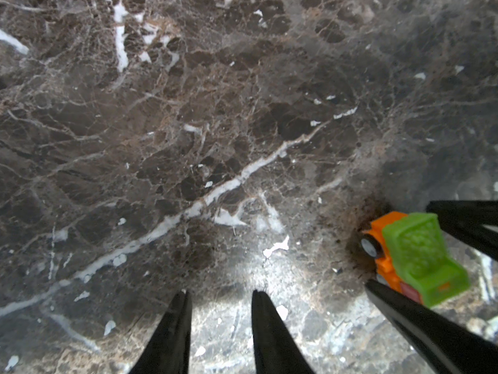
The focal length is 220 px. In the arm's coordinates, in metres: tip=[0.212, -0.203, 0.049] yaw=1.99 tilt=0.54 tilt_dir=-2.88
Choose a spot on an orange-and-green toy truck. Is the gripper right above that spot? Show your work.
Orange-and-green toy truck: pixel (403, 242)
Going straight down, the gripper lands at: (215, 269)
Offset right in the picture ≈ 0.094 m
Offset up in the picture ≈ 0.019 m
Picture right, in the arm's axes = (cos(yaw), sin(yaw)) = (cos(1.99), sin(1.99)) = (-0.407, 0.913)
Picture up, in the arm's axes = (-sin(yaw), cos(yaw)) = (-0.913, -0.407)
Move = offset right * picture right + offset up * picture up = 0.094 * (-0.407, 0.913) + 0.019 * (-0.913, -0.407) = (-0.056, 0.078) m
Goal = tip + move = (0.212, -0.203) + (-0.056, 0.078) = (0.156, -0.125) m
Length of the move = sqrt((-0.056)^2 + 0.078^2) = 0.096 m
Lined up (within 0.02 m)? 0.096 >= 0.02, so no
